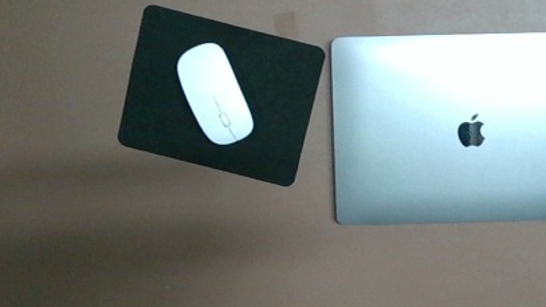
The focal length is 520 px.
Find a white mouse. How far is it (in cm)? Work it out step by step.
Location: (209, 83)
Endpoints: (194, 47), (234, 142)
Span in pixels = sqrt((234 - 194)**2 + (142 - 47)**2) = 103 px
Actual span ~ 11.2 cm
Distance = focal length * actual span / span in pixels = 520 * 11.2 / 103 = 56.5 cm
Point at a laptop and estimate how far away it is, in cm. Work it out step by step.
Location: (459, 128)
Endpoints: (468, 35), (472, 220)
Span in pixels = sqrt((472 - 468)**2 + (220 - 35)**2) = 185 px
Actual span ~ 20.8 cm
Distance = focal length * actual span / span in pixels = 520 * 20.8 / 185 = 58.5 cm
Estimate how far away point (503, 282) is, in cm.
60.8
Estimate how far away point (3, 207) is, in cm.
59.9
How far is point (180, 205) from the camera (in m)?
0.598
